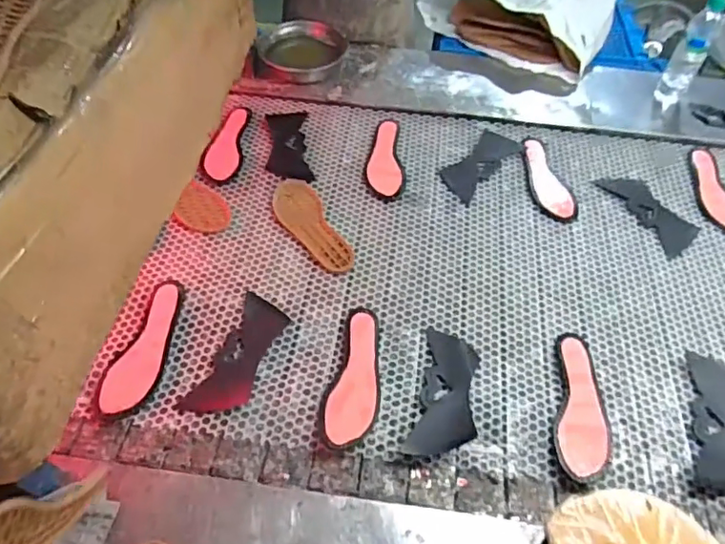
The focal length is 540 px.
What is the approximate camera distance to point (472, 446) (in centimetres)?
75.6

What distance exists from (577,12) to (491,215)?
22.87 inches

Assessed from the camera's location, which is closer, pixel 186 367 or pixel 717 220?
pixel 186 367

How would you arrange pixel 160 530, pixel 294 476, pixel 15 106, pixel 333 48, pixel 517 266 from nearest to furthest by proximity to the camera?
pixel 15 106 < pixel 160 530 < pixel 294 476 < pixel 517 266 < pixel 333 48

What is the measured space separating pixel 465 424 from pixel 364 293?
0.273m

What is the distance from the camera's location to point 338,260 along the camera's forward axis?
3.092 feet

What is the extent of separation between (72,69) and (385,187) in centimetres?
60.4

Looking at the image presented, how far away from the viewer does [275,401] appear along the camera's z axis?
30.66 inches

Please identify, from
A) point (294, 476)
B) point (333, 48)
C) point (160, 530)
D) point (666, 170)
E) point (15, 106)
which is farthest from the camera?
point (333, 48)

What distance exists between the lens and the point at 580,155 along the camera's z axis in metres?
1.152

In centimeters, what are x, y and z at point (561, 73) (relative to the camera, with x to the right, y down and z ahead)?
(47.0, -46.8, 128.0)

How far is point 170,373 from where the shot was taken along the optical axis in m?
0.805

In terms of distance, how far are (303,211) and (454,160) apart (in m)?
0.339

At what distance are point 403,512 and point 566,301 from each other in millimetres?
459

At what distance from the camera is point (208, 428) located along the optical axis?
29.75 inches

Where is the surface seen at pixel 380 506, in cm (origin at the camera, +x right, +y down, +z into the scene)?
(2.2, 29.3, 67.8)

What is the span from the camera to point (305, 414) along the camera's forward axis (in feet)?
2.521

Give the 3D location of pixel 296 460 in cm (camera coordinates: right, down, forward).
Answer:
(-9.0, 25.5, 73.4)

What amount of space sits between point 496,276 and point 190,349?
524 millimetres

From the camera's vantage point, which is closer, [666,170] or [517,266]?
[517,266]

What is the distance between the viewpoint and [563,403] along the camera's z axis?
79.2 cm

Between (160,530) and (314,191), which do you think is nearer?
(160,530)

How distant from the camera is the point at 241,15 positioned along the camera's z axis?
3.360 ft
